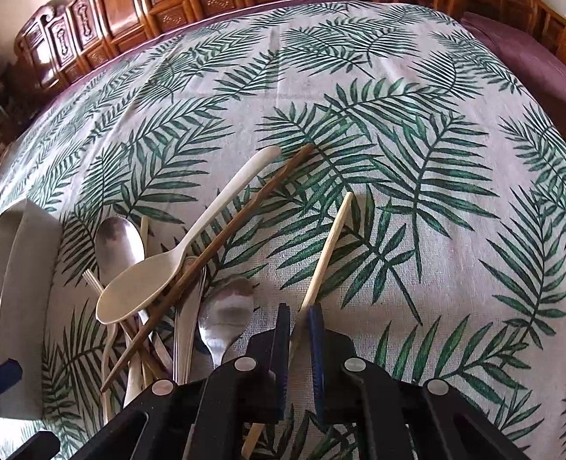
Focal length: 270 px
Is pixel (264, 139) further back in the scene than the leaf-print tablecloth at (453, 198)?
yes
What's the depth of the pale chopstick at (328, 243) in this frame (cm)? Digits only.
14.0
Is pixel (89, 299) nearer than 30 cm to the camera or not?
yes
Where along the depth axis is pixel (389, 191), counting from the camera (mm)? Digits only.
151
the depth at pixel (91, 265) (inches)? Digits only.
6.8
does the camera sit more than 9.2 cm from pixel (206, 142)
yes
